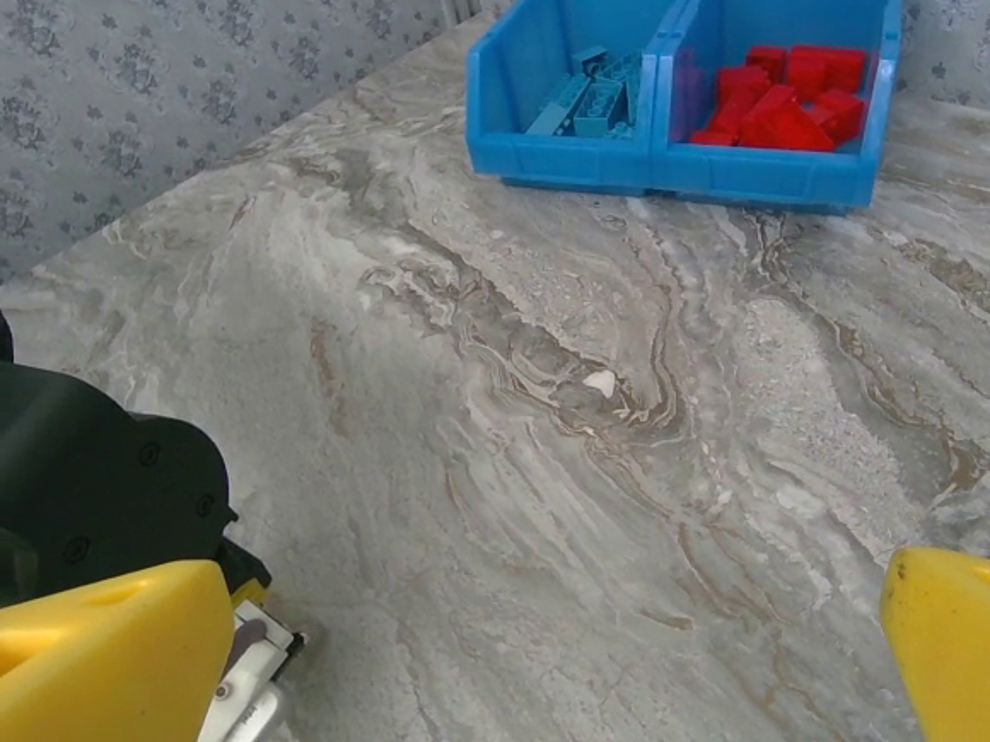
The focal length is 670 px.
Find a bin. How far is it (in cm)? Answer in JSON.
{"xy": [750, 174], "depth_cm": 46.7}
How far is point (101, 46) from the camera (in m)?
0.632
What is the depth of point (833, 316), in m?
0.422
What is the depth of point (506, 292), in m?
0.486
